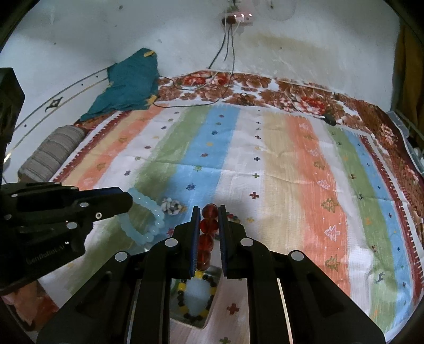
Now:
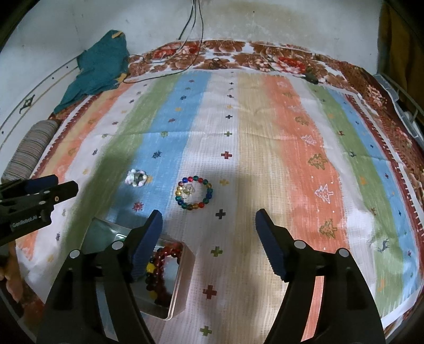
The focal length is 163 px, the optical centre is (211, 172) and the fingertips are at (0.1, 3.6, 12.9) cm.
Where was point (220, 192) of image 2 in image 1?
[247, 228]
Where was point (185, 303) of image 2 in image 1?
[211, 317]
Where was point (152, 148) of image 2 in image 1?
[186, 180]
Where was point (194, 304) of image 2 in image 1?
[218, 319]
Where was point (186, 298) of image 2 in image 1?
[212, 313]
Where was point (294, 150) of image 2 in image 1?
[310, 195]
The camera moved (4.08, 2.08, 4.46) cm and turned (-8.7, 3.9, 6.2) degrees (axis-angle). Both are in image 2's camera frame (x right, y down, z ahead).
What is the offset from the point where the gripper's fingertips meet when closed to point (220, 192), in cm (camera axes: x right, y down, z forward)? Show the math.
In image 1: (247, 228)
Lens distortion: too large to triangulate
Estimated depth ≈ 25.8 cm
Right of the camera = (x − centre x) × depth / focal length = (220 − 211) × 25.8 / 163 = 1.4 cm
Down from the camera = (y − centre y) × depth / focal length = (192 − 172) × 25.8 / 163 = 3.2 cm
From the fingertips = (right, down, depth) − fingertips = (1.4, 3.2, 25.8) − (0.1, 3.6, 12.9) = (1.3, -0.4, 12.9) cm
Would closing now pinch that exact spot? no
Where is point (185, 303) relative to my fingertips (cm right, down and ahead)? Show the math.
In image 1: (211, 317)
Lens distortion: too large to triangulate
Estimated depth ≈ 15.1 cm
Right of the camera ≈ -3.3 cm
Down from the camera ≈ 16.1 cm
From the fingertips = (right, down, depth) − fingertips = (-3.3, 16.1, 15.1) − (0.1, 3.6, 12.9) = (-3.4, 12.5, 2.2) cm
Would closing now pinch that exact spot? no
